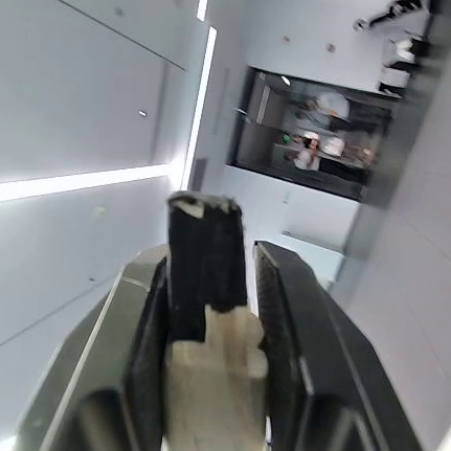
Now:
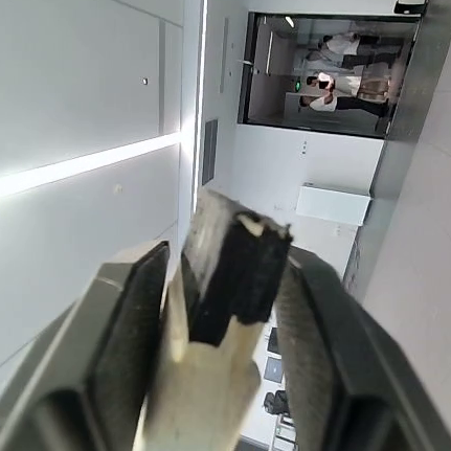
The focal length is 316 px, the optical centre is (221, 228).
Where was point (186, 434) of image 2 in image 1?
moved
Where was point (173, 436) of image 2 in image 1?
moved
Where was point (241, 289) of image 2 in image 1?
on the gripper
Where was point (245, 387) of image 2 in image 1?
moved
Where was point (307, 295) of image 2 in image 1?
on the gripper
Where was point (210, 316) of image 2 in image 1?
on the gripper
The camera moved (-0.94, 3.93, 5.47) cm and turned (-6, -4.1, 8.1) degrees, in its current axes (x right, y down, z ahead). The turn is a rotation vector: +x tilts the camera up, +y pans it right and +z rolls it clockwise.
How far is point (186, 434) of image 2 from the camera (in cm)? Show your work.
In image 1: it moved, so can't triangulate
Estimated depth ≈ 7.5 cm
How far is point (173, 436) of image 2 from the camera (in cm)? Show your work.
In image 1: it moved, so can't triangulate
Estimated depth ≈ 7.5 cm
